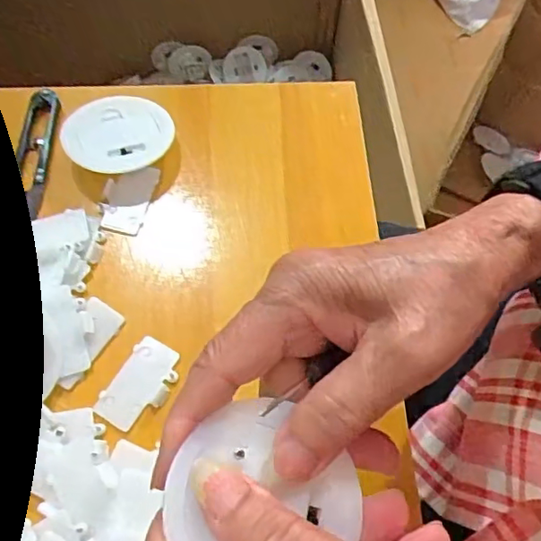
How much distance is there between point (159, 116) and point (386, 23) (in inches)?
33.07

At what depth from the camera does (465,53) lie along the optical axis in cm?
112.9

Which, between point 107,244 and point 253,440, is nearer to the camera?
point 253,440

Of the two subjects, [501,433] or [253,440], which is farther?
[501,433]

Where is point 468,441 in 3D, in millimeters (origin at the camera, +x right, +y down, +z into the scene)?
(100, 87, 293)

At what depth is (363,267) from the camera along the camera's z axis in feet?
0.641

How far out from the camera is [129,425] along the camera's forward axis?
0.294 metres

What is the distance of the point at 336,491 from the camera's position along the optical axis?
20.0 centimetres

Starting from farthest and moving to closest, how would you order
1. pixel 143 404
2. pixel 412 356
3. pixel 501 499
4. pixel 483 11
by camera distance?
pixel 483 11 > pixel 143 404 > pixel 501 499 > pixel 412 356

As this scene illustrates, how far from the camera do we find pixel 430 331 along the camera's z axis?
0.608 ft

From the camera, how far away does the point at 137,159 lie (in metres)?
0.339

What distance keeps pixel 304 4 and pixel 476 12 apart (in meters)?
0.459

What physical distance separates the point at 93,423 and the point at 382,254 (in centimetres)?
17.8

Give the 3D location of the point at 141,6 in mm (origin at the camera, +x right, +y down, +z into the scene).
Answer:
(-184, -374, 819)

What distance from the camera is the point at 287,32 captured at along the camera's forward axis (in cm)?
84.7

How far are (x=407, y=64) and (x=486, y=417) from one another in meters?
0.981

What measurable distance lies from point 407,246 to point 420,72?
1.040 metres

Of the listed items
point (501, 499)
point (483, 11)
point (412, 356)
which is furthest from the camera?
point (483, 11)

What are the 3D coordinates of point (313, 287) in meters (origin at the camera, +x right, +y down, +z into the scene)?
(0.014, 0.006, 0.190)

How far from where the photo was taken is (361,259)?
0.199 metres

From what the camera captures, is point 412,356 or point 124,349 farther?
point 124,349

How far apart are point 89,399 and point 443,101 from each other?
3.566 ft

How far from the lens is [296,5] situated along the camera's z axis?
0.818 meters
